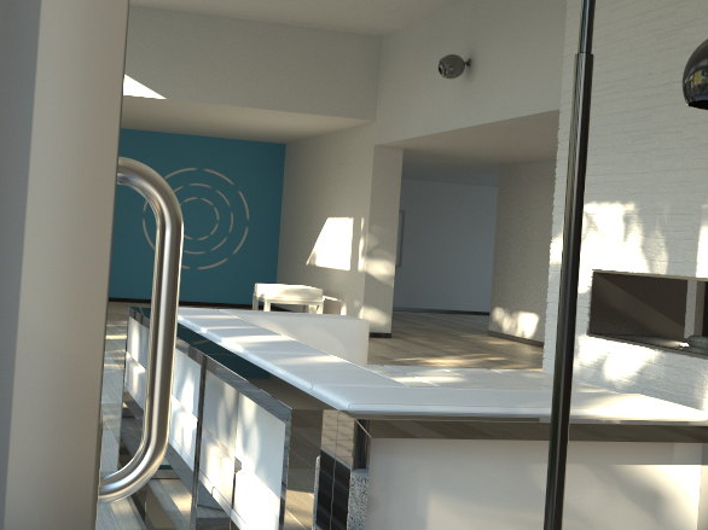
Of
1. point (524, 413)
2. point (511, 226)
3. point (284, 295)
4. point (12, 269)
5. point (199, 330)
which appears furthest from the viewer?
point (511, 226)

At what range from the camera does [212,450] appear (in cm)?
254

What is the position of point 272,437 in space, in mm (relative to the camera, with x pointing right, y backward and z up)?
(-171, -2252, -362)

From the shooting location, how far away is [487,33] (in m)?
8.50

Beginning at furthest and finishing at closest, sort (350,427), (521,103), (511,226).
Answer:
(511,226) → (521,103) → (350,427)

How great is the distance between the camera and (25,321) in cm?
66

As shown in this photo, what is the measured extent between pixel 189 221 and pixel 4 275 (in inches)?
520

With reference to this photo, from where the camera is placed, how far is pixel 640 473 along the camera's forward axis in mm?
2057

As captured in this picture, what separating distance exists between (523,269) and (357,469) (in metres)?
10.1

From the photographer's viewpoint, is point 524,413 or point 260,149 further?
point 260,149

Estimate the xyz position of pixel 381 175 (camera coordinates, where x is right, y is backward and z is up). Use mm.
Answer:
(274, -10889, 910)

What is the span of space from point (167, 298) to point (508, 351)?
9.88m

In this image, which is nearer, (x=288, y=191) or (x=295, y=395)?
(x=295, y=395)

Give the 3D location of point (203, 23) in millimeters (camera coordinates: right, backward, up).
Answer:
(-1453, -10231, 2335)

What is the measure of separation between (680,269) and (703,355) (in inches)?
18.8

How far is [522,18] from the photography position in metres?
7.96

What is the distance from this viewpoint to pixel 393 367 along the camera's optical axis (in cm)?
560

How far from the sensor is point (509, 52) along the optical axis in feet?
26.7

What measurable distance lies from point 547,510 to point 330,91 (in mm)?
9460

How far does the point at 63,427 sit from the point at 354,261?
34.6 feet

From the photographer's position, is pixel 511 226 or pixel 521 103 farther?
pixel 511 226

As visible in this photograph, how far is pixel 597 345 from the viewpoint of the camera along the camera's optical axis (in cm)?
646

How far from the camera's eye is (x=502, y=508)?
196cm
